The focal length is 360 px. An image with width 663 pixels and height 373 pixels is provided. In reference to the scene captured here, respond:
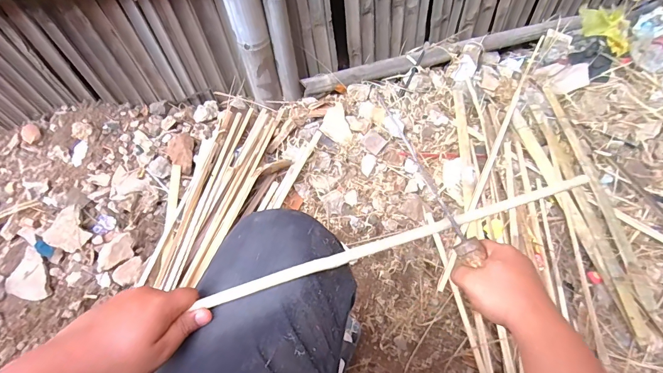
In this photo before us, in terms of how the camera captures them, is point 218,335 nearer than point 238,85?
Yes

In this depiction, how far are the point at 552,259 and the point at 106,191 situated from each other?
995 mm

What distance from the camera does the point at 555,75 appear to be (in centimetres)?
99.0

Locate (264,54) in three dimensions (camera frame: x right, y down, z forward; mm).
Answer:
(-158, -309, 856)

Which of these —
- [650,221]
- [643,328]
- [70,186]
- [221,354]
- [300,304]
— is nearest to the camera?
[221,354]

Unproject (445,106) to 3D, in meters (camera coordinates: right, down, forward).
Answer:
(0.300, -0.211, 0.961)

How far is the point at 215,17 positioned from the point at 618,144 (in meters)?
1.006

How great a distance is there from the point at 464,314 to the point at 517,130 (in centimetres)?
46.4

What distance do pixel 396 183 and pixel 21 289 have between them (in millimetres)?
867

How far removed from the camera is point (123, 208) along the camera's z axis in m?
0.846

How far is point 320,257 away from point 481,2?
87.8 cm

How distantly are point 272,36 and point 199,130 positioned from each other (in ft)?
0.987

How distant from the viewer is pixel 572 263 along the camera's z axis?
76.3 cm

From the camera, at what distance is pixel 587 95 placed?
0.970 metres

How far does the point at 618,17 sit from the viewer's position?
3.484ft

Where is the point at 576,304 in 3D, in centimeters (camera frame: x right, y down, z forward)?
(49.5, 23.9, 73.6)

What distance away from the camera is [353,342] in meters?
0.709

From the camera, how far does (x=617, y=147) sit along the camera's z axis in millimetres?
888

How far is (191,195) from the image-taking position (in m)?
0.816

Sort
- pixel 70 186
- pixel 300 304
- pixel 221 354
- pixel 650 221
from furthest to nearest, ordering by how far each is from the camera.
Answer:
pixel 70 186 → pixel 650 221 → pixel 300 304 → pixel 221 354

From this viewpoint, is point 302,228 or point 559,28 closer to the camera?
point 302,228

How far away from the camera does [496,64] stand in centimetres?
107.6

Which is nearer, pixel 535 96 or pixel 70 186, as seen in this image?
pixel 70 186
